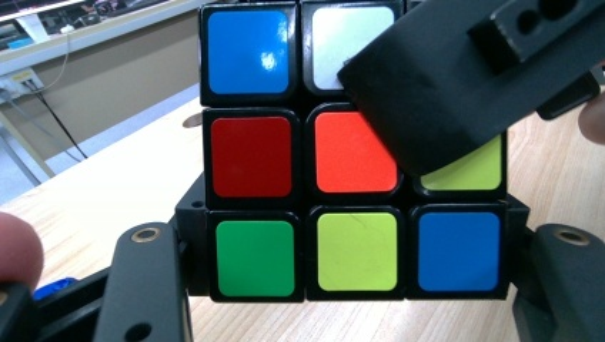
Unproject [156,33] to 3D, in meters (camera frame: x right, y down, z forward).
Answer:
(-0.703, -0.664, 1.482)

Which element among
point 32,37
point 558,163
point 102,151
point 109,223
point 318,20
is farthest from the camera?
point 32,37

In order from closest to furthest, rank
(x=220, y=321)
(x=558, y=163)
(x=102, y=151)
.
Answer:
(x=220, y=321) → (x=558, y=163) → (x=102, y=151)

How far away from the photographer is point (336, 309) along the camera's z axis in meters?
0.190

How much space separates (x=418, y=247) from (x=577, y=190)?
0.233 meters

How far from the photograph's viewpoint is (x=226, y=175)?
2.66 inches

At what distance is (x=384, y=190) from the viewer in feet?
0.214

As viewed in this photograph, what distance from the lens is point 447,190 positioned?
6.5cm

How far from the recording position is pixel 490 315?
16.9 cm

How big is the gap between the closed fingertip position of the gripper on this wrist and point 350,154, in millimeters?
47

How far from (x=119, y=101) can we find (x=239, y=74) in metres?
1.640

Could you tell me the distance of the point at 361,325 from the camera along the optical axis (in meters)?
0.179

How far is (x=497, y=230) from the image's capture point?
0.215ft

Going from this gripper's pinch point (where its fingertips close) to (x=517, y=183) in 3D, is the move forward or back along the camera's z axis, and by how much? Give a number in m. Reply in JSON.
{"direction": "forward", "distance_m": 0.128}

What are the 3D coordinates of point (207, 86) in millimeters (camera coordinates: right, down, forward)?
(-20, -18, 66)

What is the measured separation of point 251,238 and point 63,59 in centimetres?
158.7

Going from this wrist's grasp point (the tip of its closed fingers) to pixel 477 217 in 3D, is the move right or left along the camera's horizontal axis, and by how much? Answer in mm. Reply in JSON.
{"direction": "right", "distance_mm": 27}

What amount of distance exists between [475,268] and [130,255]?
0.246 feet

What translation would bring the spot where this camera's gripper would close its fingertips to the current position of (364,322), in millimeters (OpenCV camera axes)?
(27, 87, 69)

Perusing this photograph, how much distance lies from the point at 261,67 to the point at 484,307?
183 millimetres

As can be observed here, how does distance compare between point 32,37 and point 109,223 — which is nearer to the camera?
point 109,223

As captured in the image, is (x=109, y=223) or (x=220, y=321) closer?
(x=220, y=321)

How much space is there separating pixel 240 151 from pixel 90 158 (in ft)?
1.568

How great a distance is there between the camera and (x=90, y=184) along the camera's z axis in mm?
383

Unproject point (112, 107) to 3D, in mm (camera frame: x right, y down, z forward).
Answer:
(-878, -294, 1421)

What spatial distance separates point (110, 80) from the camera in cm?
138.9

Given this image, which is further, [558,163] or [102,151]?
[102,151]
